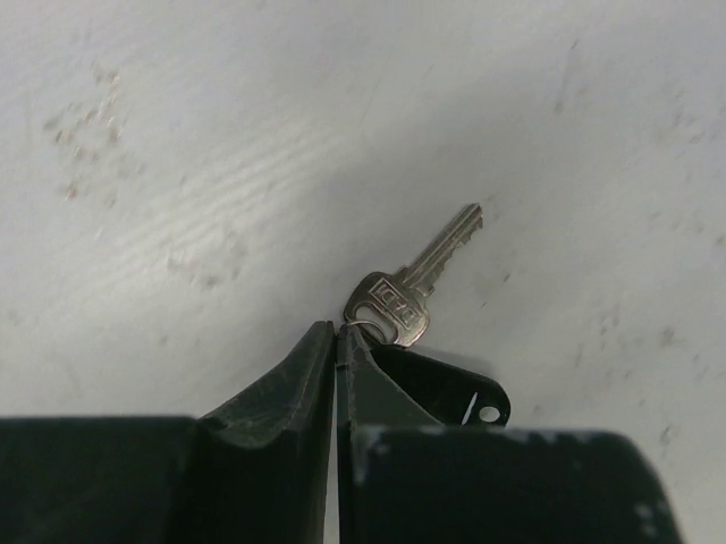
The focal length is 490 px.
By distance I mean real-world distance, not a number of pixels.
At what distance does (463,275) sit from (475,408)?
1.64 inches

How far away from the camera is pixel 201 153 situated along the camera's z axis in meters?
0.142

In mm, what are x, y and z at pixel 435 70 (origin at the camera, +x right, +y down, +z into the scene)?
(21, -58, 143)

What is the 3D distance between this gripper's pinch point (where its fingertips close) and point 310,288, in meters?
0.016

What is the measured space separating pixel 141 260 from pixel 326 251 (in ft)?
0.182

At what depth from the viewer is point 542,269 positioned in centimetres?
15.3

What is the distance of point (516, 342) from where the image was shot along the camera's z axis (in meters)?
0.156

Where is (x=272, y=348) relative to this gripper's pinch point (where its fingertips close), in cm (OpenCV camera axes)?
(-2.0, 0.5, 0.2)

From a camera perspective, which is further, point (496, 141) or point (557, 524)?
point (496, 141)

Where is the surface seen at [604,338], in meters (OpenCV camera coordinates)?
(0.077, 0.021, 0.158)

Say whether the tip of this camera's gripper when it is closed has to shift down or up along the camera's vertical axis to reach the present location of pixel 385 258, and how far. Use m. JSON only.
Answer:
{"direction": "up", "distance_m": 0.023}

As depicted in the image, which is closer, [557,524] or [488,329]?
[557,524]

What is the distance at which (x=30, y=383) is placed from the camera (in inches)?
5.83

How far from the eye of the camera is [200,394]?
152mm

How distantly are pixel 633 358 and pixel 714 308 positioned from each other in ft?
0.099

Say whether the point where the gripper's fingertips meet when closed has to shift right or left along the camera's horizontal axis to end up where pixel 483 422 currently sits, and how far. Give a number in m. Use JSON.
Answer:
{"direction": "right", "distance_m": 0.046}

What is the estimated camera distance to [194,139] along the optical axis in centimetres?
14.1

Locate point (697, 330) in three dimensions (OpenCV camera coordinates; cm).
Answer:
(10.8, 1.9, 15.9)

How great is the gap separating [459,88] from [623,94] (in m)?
0.050

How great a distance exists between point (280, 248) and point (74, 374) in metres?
0.075

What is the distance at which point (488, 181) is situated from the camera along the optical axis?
0.488 feet

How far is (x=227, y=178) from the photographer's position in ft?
0.471

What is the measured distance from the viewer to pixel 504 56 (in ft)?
0.472
